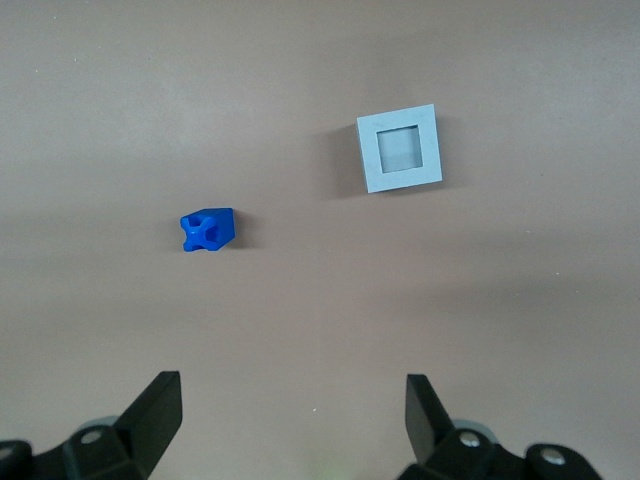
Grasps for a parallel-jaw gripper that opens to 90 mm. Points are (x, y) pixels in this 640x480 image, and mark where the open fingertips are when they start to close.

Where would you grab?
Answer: [[198, 197], [204, 263]]

